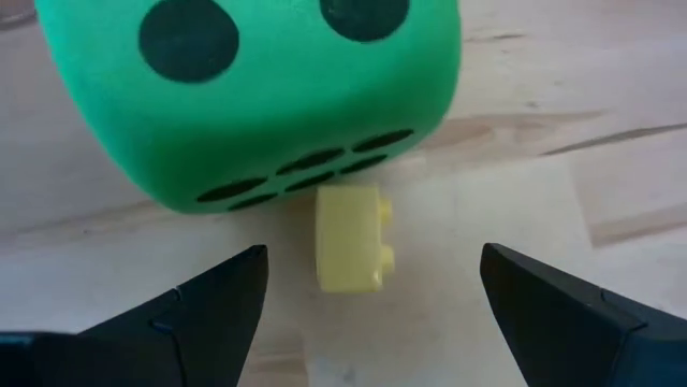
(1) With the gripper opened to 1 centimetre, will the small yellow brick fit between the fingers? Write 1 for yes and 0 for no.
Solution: 0
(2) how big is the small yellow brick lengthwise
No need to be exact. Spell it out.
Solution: Three centimetres
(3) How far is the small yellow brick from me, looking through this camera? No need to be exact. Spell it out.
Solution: Eleven centimetres
